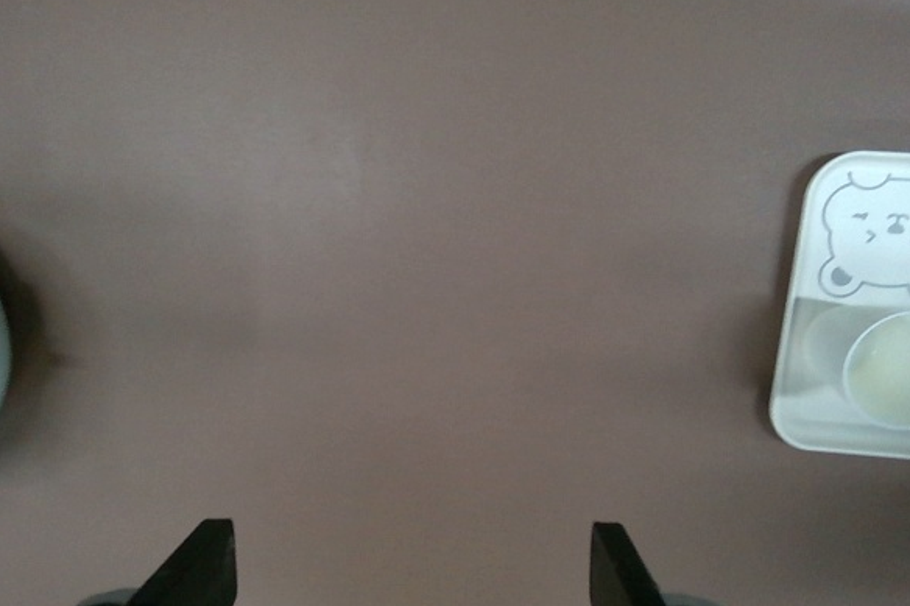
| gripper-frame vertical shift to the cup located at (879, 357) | 0.014 m up |
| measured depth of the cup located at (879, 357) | 0.447 m |
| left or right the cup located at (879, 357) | right |
